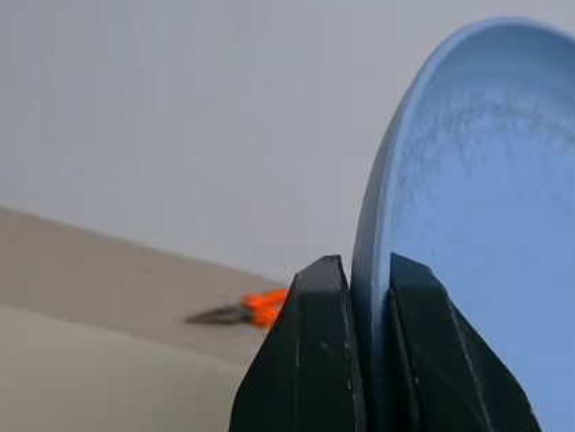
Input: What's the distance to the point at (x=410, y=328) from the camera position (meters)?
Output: 0.071 m
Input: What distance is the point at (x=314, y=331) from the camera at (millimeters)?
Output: 71 mm
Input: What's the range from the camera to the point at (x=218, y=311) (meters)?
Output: 0.544 m
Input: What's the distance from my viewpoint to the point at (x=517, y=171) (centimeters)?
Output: 16.3 cm
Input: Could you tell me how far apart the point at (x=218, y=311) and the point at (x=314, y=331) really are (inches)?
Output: 19.1 in
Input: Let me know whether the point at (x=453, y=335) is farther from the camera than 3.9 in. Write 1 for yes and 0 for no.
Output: 0
